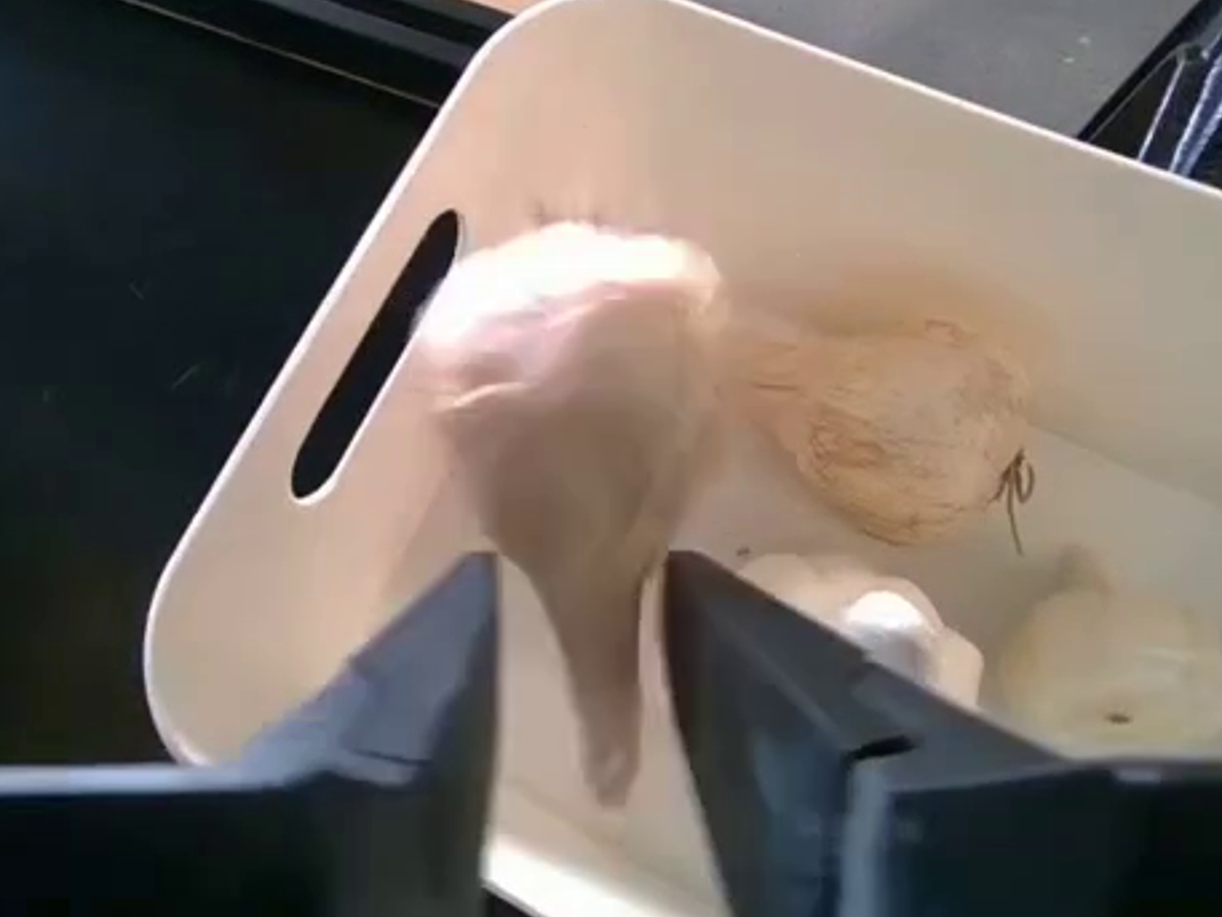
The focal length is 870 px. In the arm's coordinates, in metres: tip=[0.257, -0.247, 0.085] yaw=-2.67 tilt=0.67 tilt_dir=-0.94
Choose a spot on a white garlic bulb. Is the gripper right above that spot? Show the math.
White garlic bulb: pixel (1113, 669)
Spot straight below the gripper: (599, 593)
Gap right in the picture ≈ 0.094 m
Gap up in the picture ≈ -0.007 m
Picture right, in the arm's axes = (cos(yaw), sin(yaw)) = (cos(-2.67), sin(-2.67)) = (-0.891, -0.454)
Picture up, in the arm's axes = (-sin(yaw), cos(yaw)) = (0.454, -0.891)
Move = gap right * picture right + gap up * picture up = 0.094 * (-0.891, -0.454) + (-0.007) * (0.454, -0.891) = (-0.087, -0.036) m
New position = tip + move = (0.257, -0.247) + (-0.087, -0.036) = (0.170, -0.283) m
Length of the move = sqrt((-0.087)^2 + (-0.036)^2) = 0.094 m
Lined up (within 0.02 m)? 0.094 >= 0.02, so no
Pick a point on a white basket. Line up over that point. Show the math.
White basket: pixel (875, 199)
Spot straight below the gripper: (599, 593)
Gap right in the picture ≈ 0.048 m
Gap up in the picture ≈ 0.068 m
Picture right, in the arm's axes = (cos(yaw), sin(yaw)) = (cos(-2.67), sin(-2.67)) = (-0.891, -0.454)
Picture up, in the arm's axes = (-sin(yaw), cos(yaw)) = (0.454, -0.891)
Move = gap right * picture right + gap up * picture up = 0.048 * (-0.891, -0.454) + 0.068 * (0.454, -0.891) = (-0.012, -0.082) m
New position = tip + move = (0.257, -0.247) + (-0.012, -0.082) = (0.245, -0.329) m
Length of the move = sqrt((-0.012)^2 + (-0.082)^2) = 0.083 m
Lined up before moving (within 0.02 m)? 0.083 >= 0.02, so no
